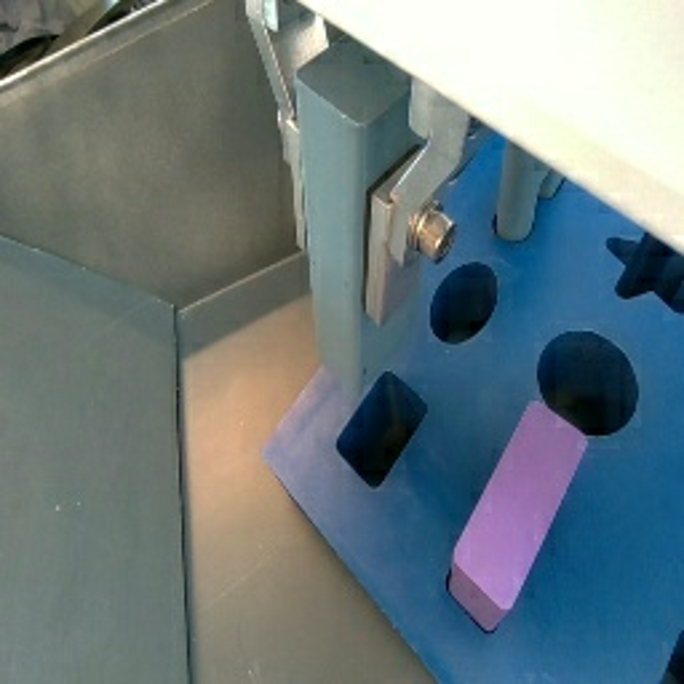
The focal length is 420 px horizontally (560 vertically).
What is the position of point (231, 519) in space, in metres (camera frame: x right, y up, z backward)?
(-0.064, -0.083, -0.259)

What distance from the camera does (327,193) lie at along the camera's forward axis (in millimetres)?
122

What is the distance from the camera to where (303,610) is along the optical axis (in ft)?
0.751

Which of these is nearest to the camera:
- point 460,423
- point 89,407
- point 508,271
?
point 460,423

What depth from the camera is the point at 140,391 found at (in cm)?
28.6

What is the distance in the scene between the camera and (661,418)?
0.183 metres

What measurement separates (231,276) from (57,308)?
121mm

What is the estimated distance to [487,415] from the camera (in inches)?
7.90

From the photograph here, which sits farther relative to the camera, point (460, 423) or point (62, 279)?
point (62, 279)

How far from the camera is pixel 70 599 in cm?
21.2

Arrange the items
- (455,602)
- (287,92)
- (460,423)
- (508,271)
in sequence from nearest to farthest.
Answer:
(287,92)
(455,602)
(460,423)
(508,271)

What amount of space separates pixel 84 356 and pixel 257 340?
116 mm

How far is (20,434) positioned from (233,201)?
174mm

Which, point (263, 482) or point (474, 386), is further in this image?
point (263, 482)

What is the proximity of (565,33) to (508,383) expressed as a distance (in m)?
0.160

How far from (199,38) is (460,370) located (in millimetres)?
219

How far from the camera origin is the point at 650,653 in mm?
152

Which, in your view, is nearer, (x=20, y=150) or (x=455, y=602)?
(x=455, y=602)

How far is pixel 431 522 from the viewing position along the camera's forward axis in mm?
186

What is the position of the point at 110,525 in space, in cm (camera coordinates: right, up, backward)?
(-12.8, -7.9, -23.8)

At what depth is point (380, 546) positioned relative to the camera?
0.611ft

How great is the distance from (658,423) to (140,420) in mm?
289

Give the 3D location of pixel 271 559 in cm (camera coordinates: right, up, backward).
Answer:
(-3.7, -9.6, -24.4)
